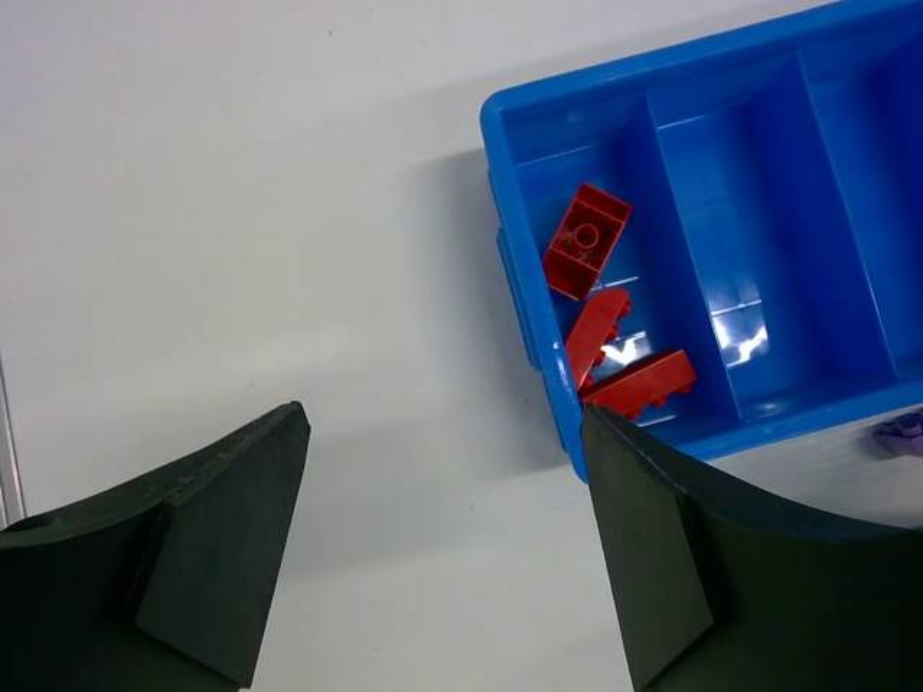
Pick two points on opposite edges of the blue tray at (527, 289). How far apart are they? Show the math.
Real size ≈ 19.5 cm
Opposite edges: (688, 42), (792, 435)
Size in the image = √((792 - 688)² + (435 - 42)²) = 407 px
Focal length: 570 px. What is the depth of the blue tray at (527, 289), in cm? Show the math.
Depth = focal length × real size / size in the image = 570 × 19.5 / 407 = 27.3 cm
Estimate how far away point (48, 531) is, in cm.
6.9
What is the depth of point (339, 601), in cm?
34.4
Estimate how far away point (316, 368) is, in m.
0.352
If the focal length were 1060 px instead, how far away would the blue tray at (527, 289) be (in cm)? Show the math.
Depth = focal length × real size / size in the image = 1060 × 19.5 / 407 = 50.8 cm
